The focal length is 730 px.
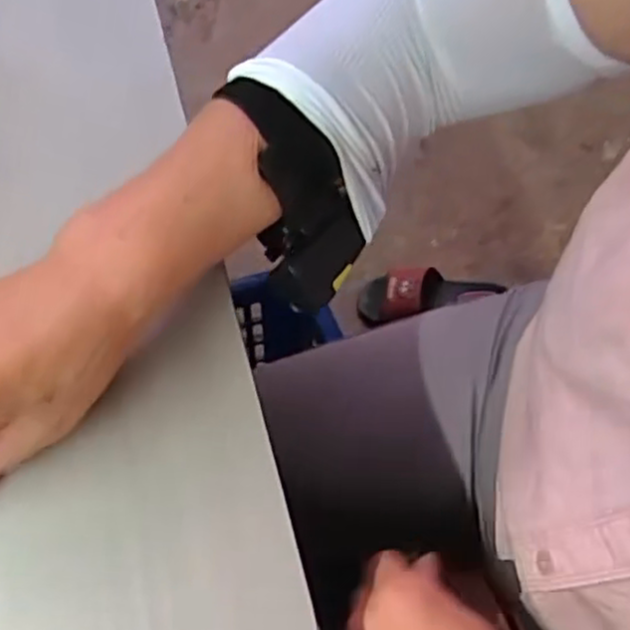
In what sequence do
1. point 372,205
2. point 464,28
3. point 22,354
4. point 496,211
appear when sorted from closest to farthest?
point 22,354, point 464,28, point 372,205, point 496,211

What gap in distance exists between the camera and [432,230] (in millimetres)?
1214

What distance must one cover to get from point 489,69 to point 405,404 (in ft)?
1.010

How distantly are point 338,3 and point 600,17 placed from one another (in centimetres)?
11.7

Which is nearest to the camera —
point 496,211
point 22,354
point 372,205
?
point 22,354

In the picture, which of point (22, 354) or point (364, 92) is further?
point (364, 92)

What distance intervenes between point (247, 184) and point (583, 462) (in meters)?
0.194

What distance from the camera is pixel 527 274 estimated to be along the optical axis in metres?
1.187

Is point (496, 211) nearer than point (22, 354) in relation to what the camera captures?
No

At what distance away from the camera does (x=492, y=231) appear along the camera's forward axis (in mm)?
1246

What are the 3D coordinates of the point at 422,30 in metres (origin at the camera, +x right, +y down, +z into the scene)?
(0.046, -0.124, 0.338)

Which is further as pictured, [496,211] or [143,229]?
[496,211]

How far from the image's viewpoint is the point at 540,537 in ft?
1.186

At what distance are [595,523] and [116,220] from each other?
0.803ft

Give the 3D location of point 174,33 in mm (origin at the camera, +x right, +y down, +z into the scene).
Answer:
(-249, -490, 1313)

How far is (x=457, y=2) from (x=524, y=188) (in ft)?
3.008

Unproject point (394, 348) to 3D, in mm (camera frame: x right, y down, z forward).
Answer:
(64, 29, 611)

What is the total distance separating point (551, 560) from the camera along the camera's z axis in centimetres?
35.1

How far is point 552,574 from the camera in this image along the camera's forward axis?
13.70 inches

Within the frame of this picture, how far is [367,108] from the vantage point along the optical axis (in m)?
0.341

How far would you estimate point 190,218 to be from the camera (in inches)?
12.27

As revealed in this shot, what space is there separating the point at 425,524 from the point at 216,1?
1109 millimetres

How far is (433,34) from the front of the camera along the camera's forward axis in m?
0.338
